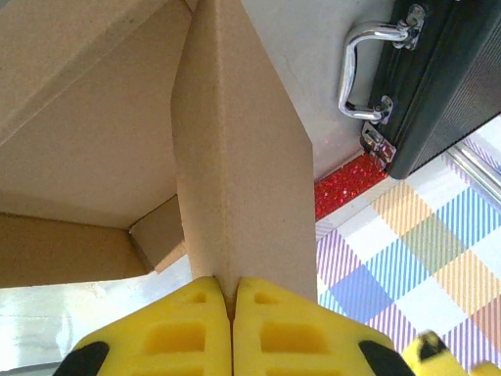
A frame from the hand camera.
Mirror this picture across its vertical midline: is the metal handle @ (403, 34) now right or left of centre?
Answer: left
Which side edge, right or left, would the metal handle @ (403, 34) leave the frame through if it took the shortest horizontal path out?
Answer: right
